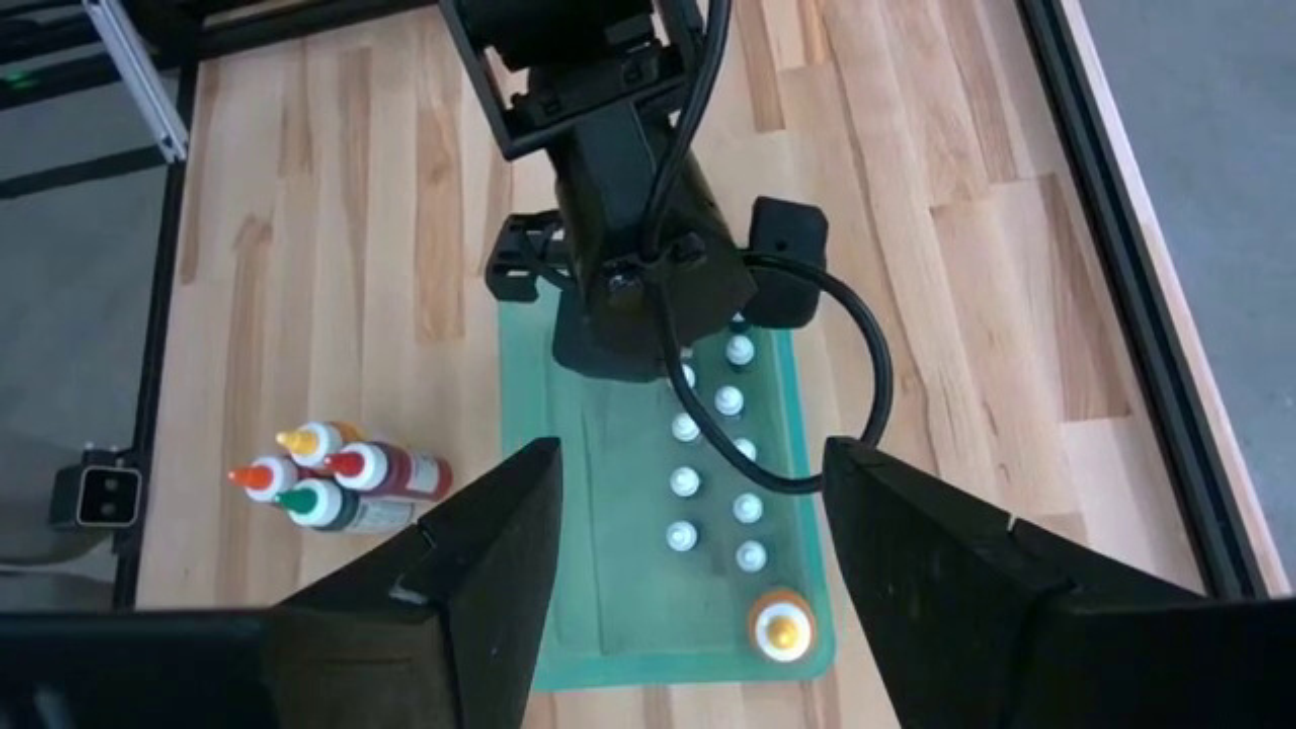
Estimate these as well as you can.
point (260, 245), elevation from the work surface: 0 mm.
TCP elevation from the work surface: 339 mm.
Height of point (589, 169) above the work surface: 255 mm.
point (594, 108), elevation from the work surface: 256 mm.
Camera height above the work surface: 449 mm.
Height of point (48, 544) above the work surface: 40 mm.
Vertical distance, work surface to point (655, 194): 258 mm.
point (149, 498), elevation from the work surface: 0 mm.
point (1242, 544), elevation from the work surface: 18 mm.
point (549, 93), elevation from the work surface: 258 mm.
